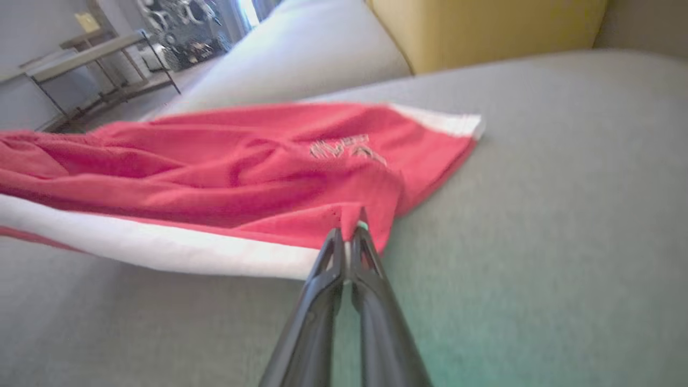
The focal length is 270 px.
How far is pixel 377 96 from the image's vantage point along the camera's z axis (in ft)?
1.060

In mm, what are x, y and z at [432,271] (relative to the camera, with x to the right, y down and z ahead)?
(49, 32, 148)

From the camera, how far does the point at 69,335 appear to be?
17.2cm

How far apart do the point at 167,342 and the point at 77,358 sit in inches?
2.73

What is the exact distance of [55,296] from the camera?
197 mm

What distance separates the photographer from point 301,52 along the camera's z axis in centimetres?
61.5

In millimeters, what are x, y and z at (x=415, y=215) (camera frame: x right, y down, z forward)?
(47, 0, 174)

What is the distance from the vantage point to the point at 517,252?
0.146 metres

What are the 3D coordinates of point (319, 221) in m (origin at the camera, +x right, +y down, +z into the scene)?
(-0.013, 0.003, 0.131)

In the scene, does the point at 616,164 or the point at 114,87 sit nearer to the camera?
the point at 616,164

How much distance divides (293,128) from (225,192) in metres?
0.107

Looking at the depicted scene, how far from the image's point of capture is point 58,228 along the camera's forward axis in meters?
0.130

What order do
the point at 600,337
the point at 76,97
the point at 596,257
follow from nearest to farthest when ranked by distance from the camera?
the point at 600,337, the point at 596,257, the point at 76,97

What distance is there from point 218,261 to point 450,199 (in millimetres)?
146

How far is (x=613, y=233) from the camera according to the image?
141mm

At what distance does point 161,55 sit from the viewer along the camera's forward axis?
8.990ft

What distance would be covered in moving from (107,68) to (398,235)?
3428 mm

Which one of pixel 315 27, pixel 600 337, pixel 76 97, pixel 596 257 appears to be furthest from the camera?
pixel 76 97

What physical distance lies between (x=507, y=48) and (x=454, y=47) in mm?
91

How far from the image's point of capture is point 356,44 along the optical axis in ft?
1.984

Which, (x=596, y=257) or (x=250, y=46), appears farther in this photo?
(x=250, y=46)

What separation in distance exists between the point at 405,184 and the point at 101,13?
12.418ft

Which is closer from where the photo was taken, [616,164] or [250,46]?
[616,164]
